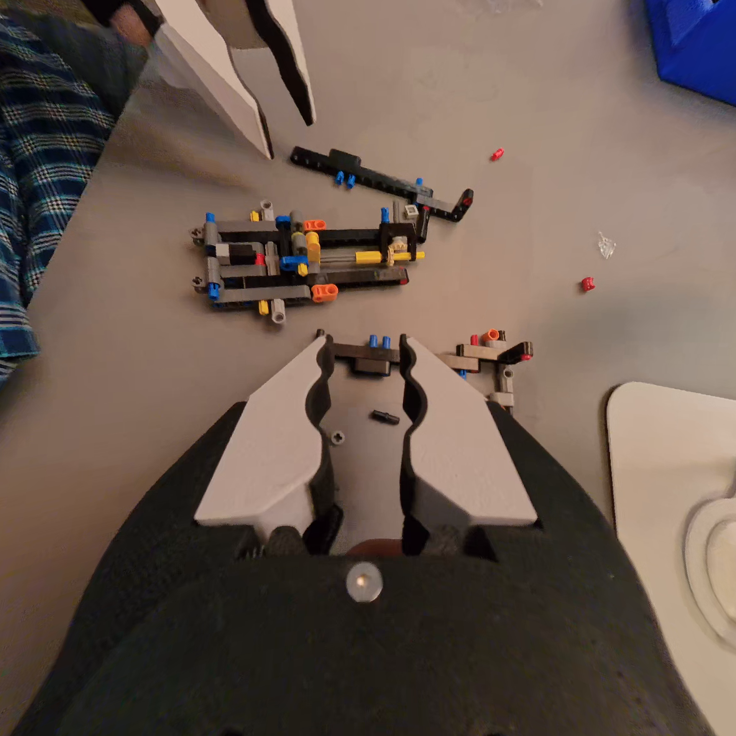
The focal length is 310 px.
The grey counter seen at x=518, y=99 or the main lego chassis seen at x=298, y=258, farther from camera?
The grey counter
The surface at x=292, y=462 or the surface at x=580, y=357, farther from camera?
The surface at x=580, y=357
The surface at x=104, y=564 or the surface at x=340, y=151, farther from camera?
The surface at x=340, y=151
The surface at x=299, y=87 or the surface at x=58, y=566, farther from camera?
The surface at x=299, y=87
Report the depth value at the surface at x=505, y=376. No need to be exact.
20 centimeters
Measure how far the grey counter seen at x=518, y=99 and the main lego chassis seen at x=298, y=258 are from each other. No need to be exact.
27 centimeters
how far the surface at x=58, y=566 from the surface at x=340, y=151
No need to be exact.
28 centimeters
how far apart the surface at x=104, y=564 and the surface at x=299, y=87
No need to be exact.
24 centimeters
